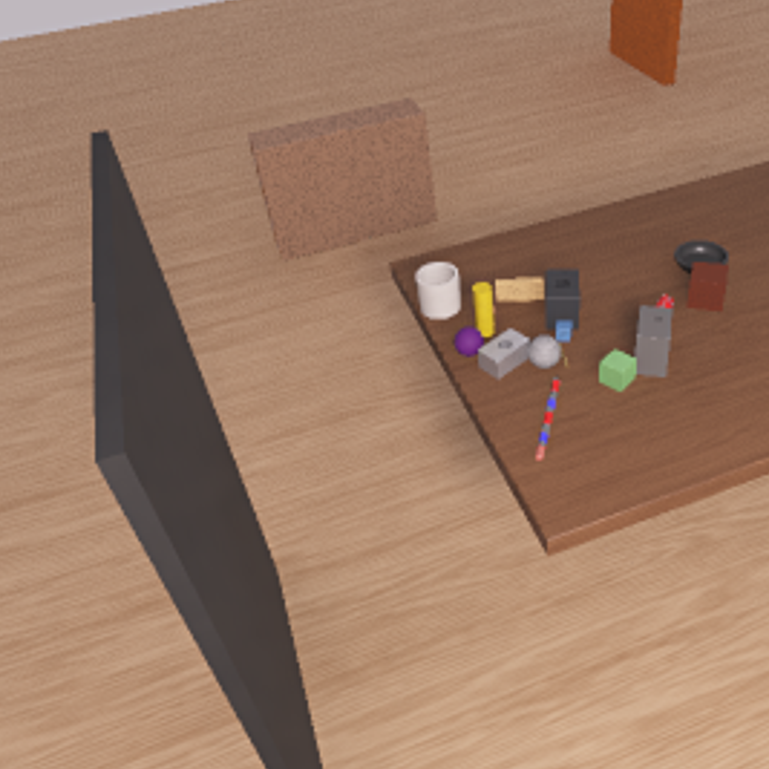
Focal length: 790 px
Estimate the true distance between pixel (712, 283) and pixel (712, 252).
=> 6 inches
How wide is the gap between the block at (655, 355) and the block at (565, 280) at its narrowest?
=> 3 inches
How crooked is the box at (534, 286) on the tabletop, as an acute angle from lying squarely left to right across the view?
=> 8 deg
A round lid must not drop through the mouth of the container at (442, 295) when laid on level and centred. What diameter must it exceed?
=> 2 inches
